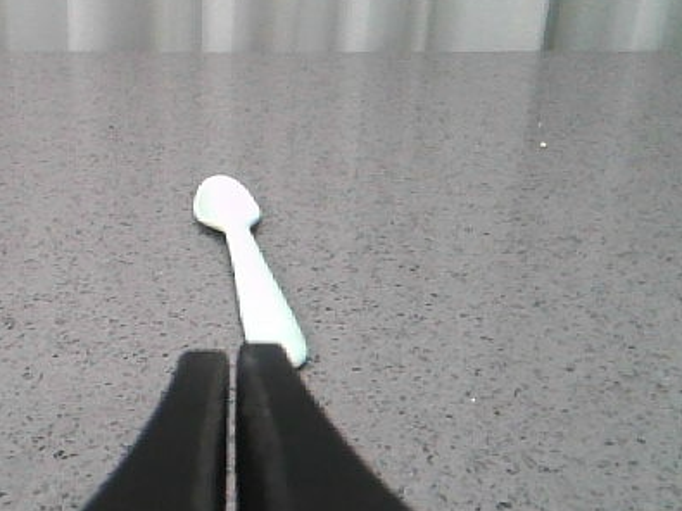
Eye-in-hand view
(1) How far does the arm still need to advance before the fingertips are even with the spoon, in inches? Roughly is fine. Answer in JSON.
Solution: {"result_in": 12}
